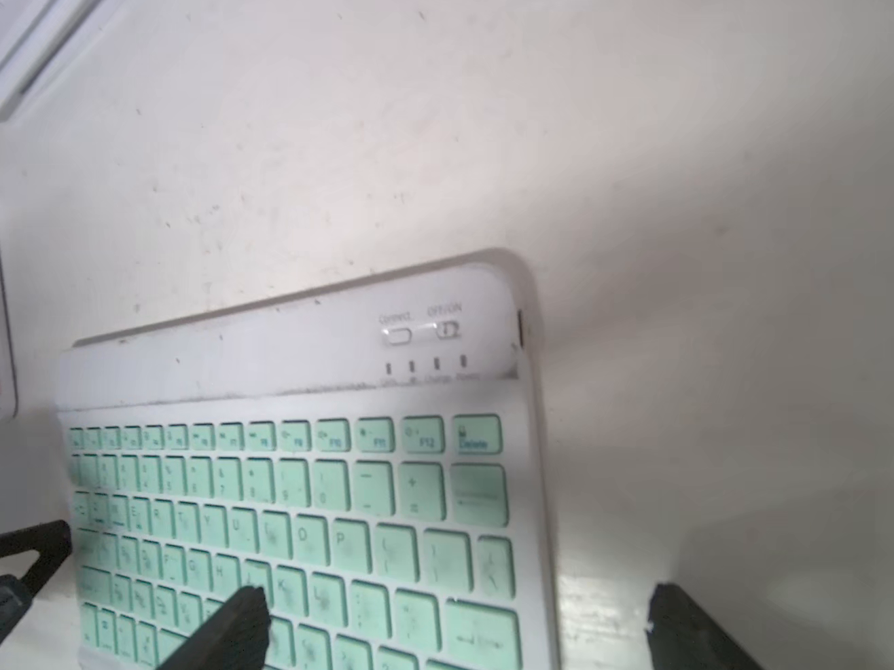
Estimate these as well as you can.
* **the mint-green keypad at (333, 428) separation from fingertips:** 68 millimeters
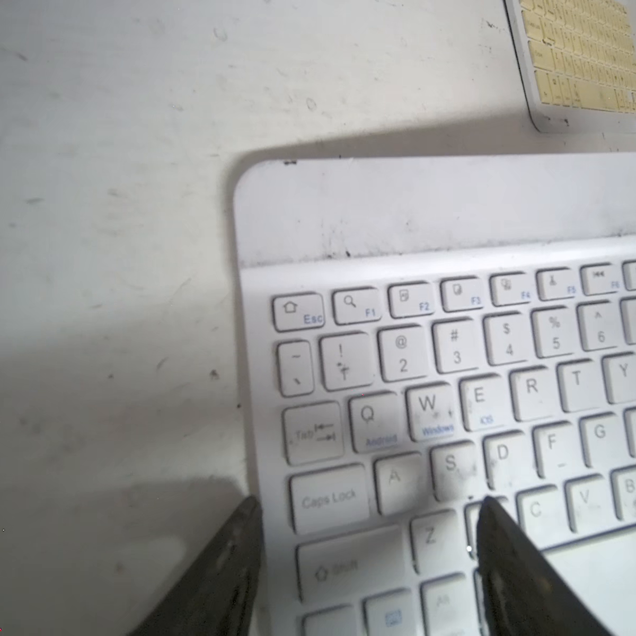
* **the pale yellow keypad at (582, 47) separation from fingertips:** 335 millimeters
